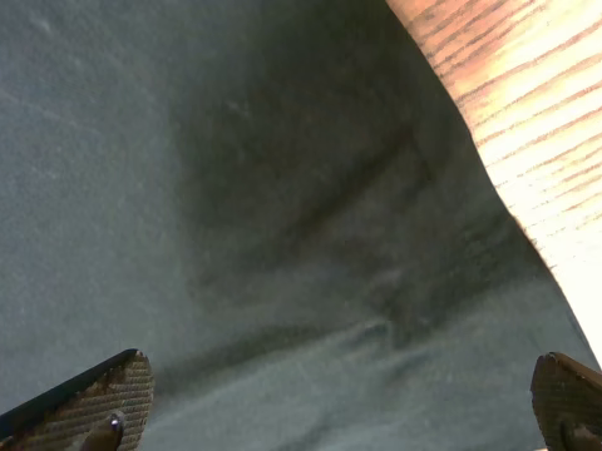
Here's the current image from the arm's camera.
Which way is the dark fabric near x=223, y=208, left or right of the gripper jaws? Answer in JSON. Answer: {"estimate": "left"}
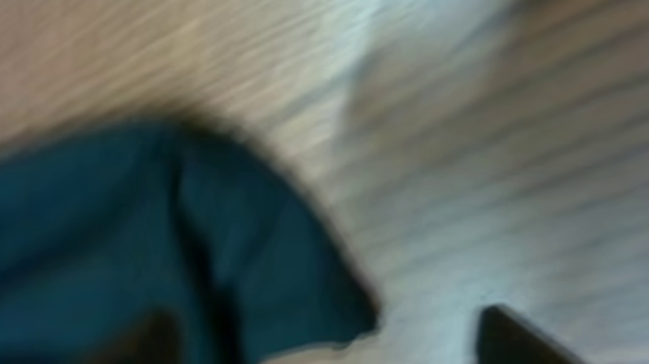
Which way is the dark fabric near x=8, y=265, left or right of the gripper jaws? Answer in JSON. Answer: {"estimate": "left"}
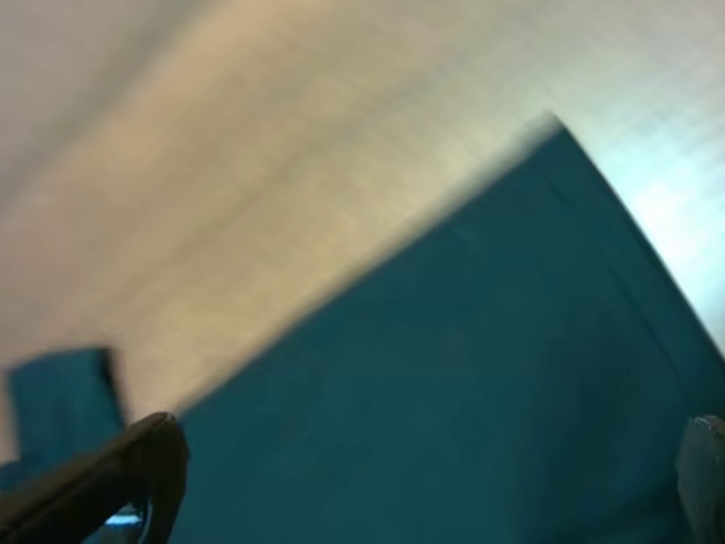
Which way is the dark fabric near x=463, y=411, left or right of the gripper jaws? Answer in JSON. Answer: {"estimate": "right"}
